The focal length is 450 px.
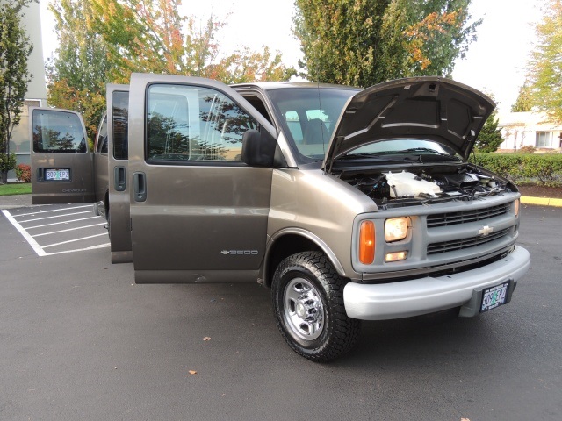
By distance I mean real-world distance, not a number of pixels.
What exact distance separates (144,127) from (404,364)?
2796 millimetres

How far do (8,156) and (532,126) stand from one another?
4902 centimetres

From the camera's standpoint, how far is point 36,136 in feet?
24.7

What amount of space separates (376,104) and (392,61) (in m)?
8.09

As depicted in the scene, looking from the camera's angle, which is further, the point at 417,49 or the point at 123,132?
the point at 417,49

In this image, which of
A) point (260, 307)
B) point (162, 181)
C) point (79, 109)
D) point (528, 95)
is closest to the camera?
point (162, 181)

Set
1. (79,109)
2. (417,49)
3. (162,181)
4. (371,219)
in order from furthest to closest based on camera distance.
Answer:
(79,109) → (417,49) → (162,181) → (371,219)

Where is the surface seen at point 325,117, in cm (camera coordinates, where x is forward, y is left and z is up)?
(402, -40, 83)

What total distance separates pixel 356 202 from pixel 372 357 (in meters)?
1.34

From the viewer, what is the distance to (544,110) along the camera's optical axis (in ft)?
51.4

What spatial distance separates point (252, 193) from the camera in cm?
369

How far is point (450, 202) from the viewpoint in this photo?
327cm

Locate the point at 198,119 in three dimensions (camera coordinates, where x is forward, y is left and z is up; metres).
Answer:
(3.83, 0.70, 0.77)

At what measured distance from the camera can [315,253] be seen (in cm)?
340

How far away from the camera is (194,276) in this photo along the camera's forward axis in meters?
3.84

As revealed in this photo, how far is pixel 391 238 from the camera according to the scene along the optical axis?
3.00 m

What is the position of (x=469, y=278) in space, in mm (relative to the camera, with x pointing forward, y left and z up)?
(3197, -1336, -483)

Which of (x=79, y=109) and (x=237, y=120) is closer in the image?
(x=237, y=120)

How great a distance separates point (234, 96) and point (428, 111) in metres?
1.67

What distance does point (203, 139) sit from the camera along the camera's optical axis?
3816 millimetres

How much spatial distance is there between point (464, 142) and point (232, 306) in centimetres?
283

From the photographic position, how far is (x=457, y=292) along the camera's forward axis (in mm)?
3068
